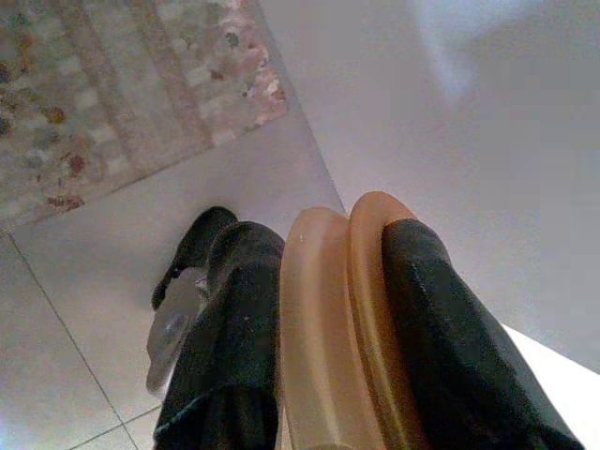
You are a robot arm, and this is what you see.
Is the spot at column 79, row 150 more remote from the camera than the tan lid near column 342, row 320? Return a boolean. True
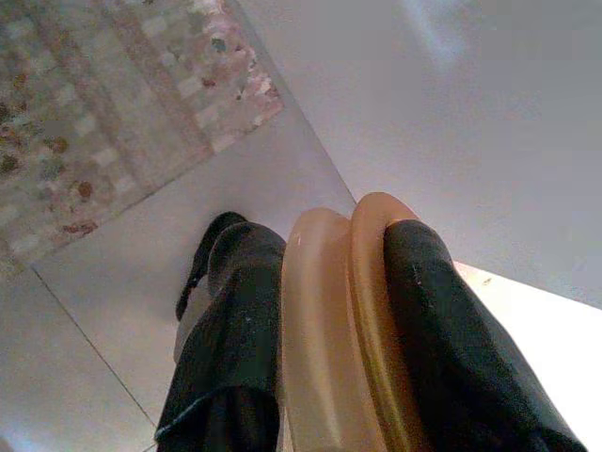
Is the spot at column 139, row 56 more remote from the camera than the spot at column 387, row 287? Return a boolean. True
